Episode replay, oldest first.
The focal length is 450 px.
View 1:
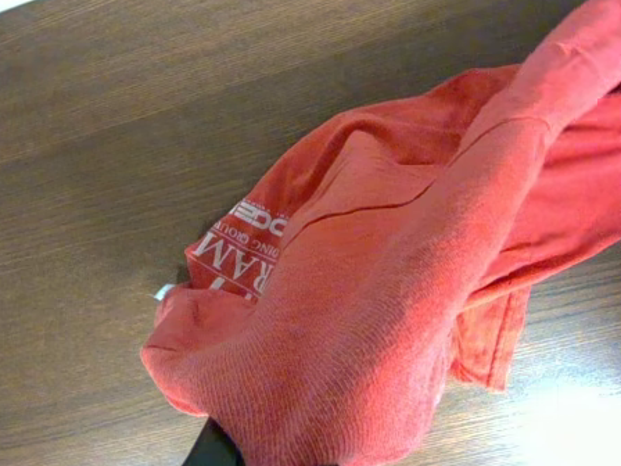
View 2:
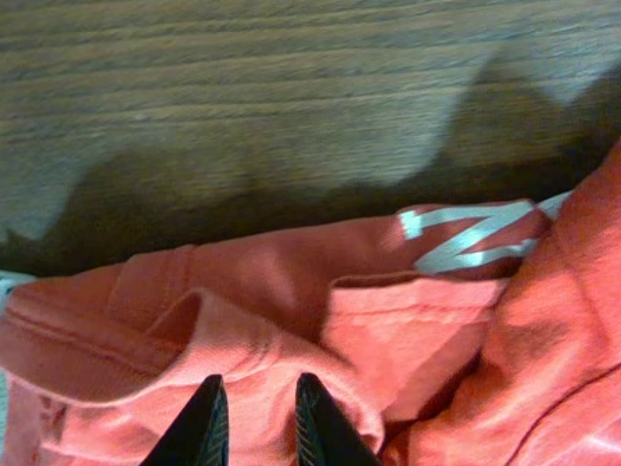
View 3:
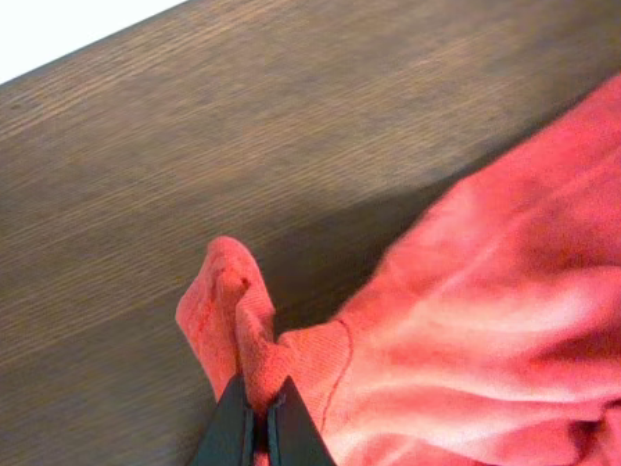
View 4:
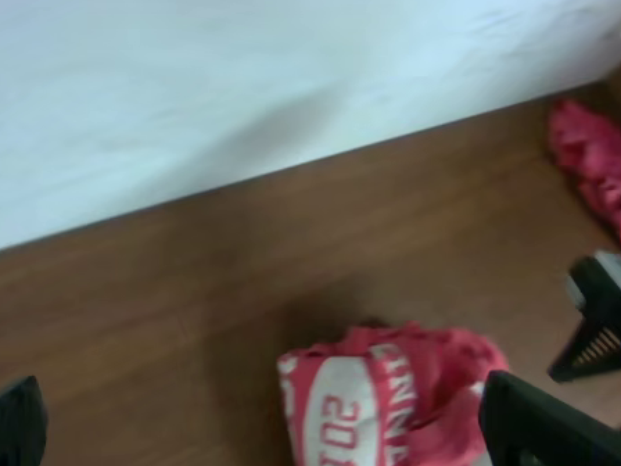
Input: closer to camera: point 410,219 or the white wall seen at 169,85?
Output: the white wall seen at 169,85
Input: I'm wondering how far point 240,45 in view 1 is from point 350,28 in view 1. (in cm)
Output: about 9.9 cm
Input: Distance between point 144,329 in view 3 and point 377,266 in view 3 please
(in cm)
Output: about 13.2 cm
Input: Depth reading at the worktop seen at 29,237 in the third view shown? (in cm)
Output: about 23.7 cm
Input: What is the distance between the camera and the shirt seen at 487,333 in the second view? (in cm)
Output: about 15.0 cm
